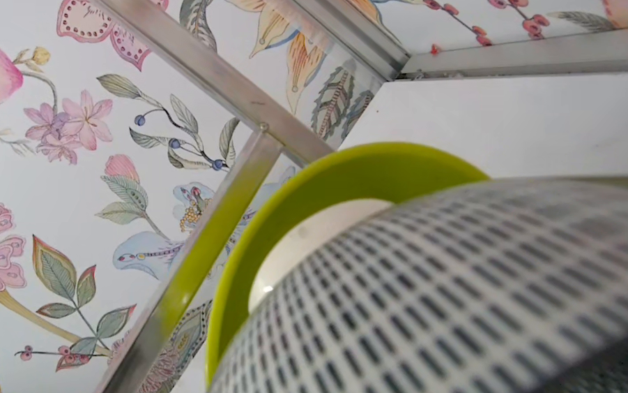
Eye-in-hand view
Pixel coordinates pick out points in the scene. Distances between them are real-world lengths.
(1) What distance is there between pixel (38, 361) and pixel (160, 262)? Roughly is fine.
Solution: 0.19 metres.
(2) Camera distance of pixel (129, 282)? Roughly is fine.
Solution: 0.55 metres.
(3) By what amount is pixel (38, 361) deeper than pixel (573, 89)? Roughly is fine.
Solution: 0.21 metres.
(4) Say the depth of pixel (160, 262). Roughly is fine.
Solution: 0.55 metres.
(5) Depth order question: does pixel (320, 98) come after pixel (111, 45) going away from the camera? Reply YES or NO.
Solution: YES.
